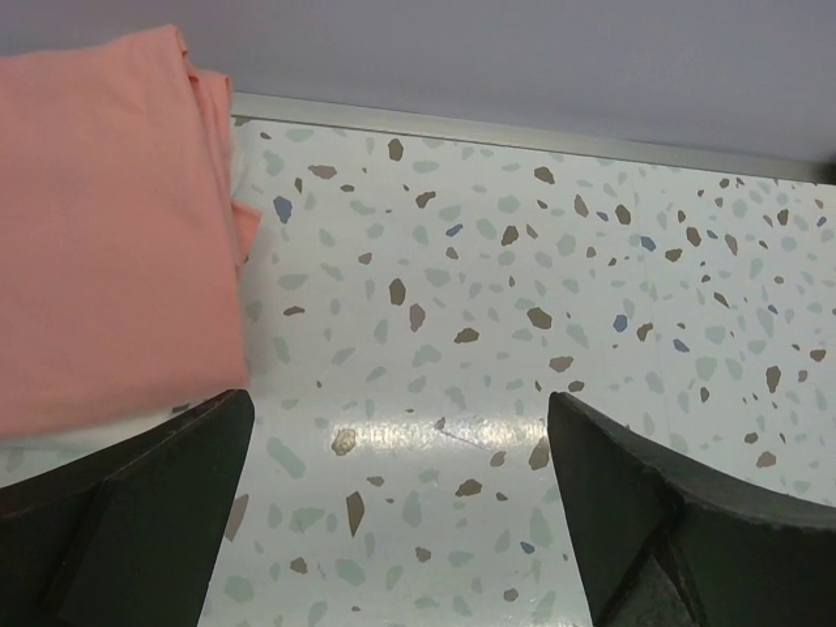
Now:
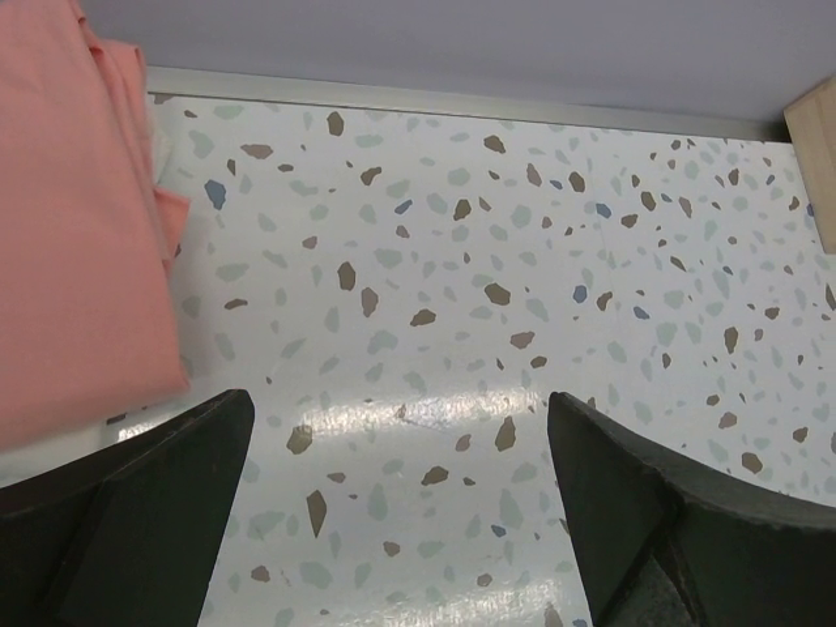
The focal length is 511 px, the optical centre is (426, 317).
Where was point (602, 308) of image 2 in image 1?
[642, 339]
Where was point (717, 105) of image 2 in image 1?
[769, 145]
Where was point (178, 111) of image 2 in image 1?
[255, 133]
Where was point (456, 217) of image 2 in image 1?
[504, 242]
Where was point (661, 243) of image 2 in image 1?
[705, 279]
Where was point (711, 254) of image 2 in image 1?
[756, 292]
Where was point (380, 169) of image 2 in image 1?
[434, 193]
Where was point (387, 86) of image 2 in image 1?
[445, 117]
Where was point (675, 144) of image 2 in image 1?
[724, 182]
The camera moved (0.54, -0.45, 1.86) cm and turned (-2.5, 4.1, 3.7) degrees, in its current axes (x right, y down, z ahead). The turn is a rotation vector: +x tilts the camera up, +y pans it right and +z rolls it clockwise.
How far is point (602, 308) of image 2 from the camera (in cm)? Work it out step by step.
In image 1: (642, 339)
Lens distortion: small
Corrected for the turn = (642, 339) rotated by (2.5, -4.1, -3.7) degrees = (600, 304)
Parallax in y = 304 − 308 = -4 px, too small to triangulate
Depth ≈ 40.5 cm
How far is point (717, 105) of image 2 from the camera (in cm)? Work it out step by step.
In image 1: (769, 145)
Lens distortion: small
Corrected for the turn = (769, 145) rotated by (2.5, -4.1, -3.7) degrees = (711, 108)
Parallax in x = 711 − 717 = -6 px, too small to triangulate
Depth ≈ 50.2 cm
